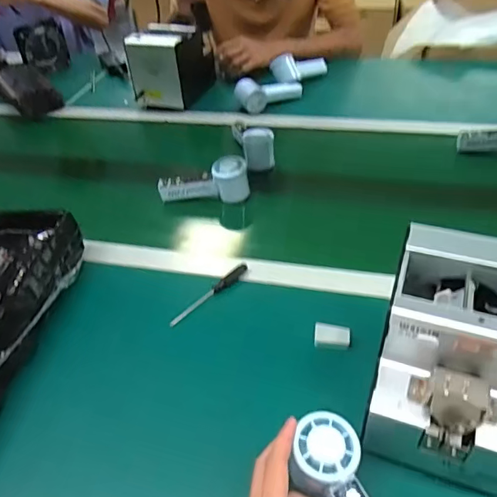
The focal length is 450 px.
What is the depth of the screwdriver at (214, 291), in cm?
59.6
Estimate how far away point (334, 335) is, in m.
0.514
